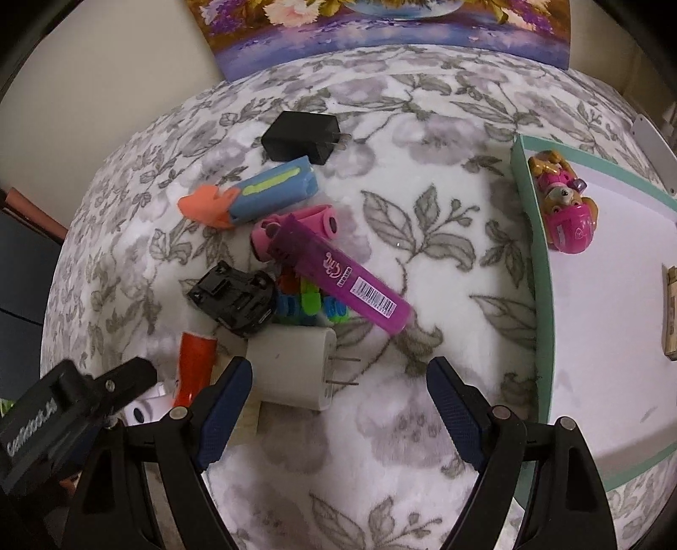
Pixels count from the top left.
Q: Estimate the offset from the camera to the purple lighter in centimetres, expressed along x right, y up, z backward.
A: -1.8, 1.9, -10.8
